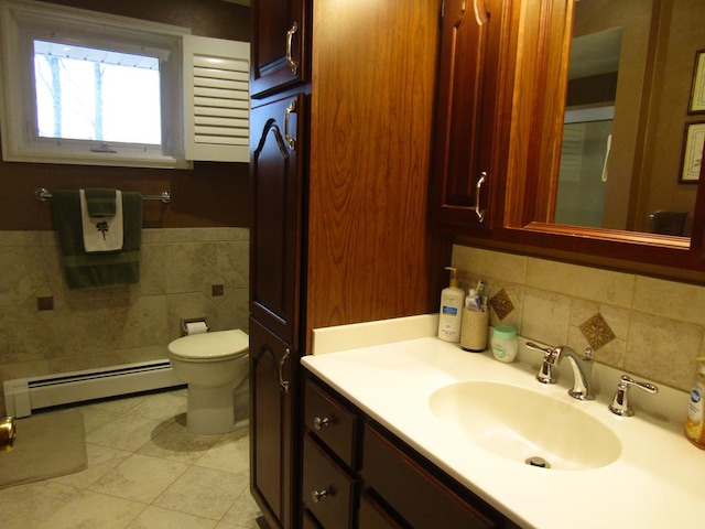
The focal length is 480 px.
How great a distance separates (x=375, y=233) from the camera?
141cm

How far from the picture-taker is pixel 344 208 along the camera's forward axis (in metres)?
1.35

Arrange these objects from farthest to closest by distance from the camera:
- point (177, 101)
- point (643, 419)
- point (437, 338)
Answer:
point (177, 101), point (437, 338), point (643, 419)

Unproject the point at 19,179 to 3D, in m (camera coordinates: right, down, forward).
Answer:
(-1.73, -0.44, 2.49)

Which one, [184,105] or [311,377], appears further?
[184,105]

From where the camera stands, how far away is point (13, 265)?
253cm

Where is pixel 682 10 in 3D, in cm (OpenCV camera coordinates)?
(66, -51, 96)

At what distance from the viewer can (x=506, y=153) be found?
1.20m

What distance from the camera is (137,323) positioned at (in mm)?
2863

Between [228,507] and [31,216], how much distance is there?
1820 millimetres

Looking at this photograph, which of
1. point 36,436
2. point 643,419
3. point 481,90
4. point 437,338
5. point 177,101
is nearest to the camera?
point 643,419

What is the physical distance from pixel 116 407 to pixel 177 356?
718 mm

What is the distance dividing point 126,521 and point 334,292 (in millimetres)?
1306

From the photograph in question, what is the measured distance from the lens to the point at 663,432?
100 centimetres

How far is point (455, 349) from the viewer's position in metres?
1.47

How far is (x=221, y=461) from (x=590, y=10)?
2.23m

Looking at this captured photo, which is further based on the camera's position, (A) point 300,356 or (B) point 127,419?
(B) point 127,419

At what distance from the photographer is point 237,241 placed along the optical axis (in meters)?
3.07

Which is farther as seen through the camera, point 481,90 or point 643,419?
point 481,90

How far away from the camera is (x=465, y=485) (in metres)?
0.81

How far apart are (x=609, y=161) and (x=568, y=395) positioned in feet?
1.83

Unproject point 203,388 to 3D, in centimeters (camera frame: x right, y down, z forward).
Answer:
(-77, 64, 246)

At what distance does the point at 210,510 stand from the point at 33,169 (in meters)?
1.95
